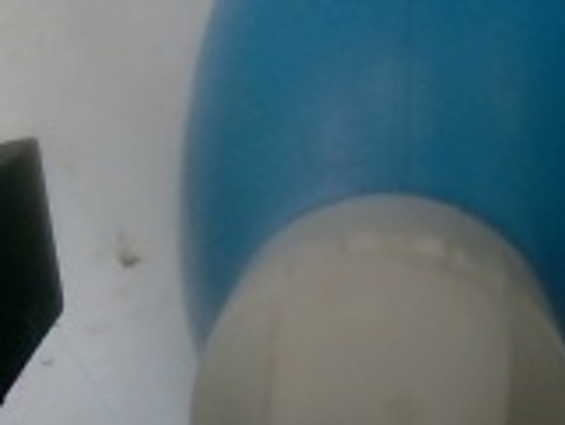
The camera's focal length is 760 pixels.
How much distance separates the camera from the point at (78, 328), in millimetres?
Around 294 mm

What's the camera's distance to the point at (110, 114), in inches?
Around 10.2 in

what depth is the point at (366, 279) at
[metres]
Around 0.062 m

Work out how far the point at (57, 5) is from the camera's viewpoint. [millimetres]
Around 246 mm

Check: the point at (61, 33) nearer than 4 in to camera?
Nope

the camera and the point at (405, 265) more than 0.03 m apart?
Yep

